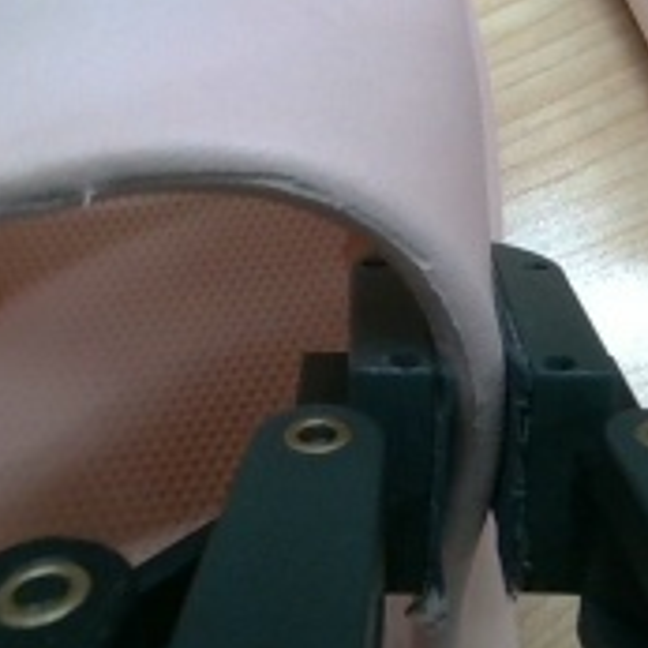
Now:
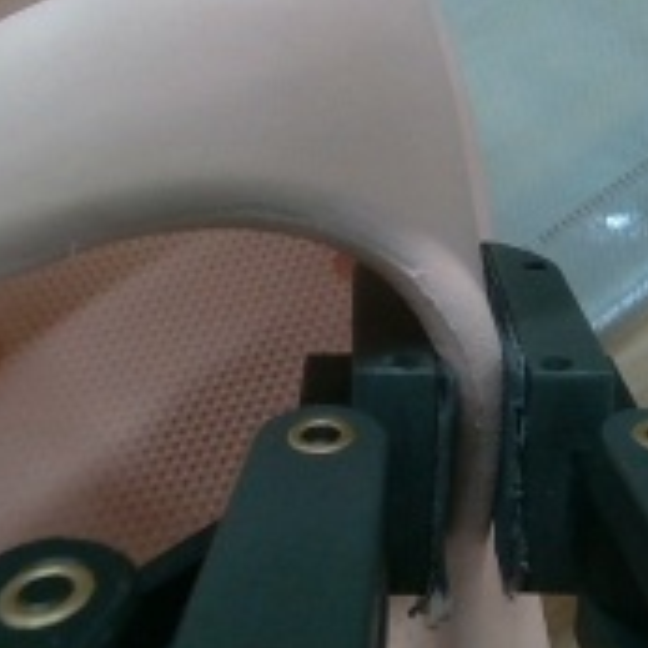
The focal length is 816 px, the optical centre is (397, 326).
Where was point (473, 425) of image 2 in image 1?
moved
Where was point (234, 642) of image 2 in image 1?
on the gripper
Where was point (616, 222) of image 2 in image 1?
out of view
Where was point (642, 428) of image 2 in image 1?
on the gripper
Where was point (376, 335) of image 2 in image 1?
on the gripper
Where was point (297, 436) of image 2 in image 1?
on the gripper
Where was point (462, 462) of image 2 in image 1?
on the gripper
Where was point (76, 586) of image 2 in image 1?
on the gripper
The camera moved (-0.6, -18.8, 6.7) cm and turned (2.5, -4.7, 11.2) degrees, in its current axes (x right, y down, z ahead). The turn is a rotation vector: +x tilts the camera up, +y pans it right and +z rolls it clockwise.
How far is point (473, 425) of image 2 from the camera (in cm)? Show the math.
In image 1: it moved, so can't triangulate
Depth ≈ 9.0 cm
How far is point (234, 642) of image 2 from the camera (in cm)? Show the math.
In image 1: it moves with the camera, so can't triangulate
Depth ≈ 5.3 cm
